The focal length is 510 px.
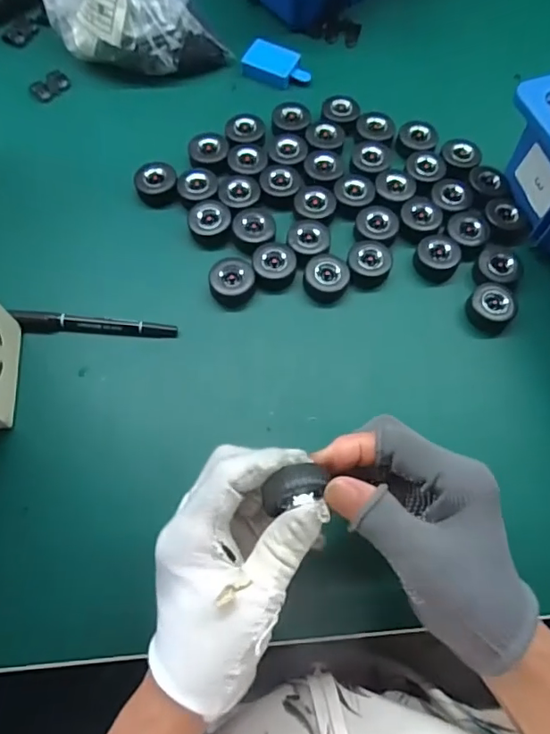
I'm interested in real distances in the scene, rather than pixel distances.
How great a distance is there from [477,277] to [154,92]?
1.213 ft

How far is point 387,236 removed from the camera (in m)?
0.441

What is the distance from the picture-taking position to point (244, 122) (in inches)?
19.07

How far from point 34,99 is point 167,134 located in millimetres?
136

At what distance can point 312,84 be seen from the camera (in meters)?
0.524

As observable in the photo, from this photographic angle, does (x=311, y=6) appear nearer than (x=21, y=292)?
No

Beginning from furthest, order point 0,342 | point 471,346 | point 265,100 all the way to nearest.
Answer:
1. point 265,100
2. point 471,346
3. point 0,342

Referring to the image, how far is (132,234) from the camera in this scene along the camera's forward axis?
45.0 cm

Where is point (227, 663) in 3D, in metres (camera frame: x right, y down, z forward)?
(-0.023, 0.144, 0.247)

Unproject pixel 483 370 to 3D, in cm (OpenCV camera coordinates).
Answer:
(17.5, 0.3, 42.7)

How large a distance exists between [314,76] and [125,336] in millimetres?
341

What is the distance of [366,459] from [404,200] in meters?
0.276

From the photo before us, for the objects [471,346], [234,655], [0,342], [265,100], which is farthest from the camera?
[265,100]

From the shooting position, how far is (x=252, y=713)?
13.09 inches

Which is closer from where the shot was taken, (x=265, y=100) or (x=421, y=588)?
(x=421, y=588)

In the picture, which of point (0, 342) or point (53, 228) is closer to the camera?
point (0, 342)

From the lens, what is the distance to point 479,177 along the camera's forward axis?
0.464m

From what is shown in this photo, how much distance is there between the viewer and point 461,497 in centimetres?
26.7

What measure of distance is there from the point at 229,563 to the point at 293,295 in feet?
0.785

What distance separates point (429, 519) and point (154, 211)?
349 millimetres

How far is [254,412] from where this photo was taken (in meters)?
0.393

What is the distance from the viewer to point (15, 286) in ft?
1.302

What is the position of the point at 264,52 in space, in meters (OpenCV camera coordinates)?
(-0.010, -0.322, 0.521)
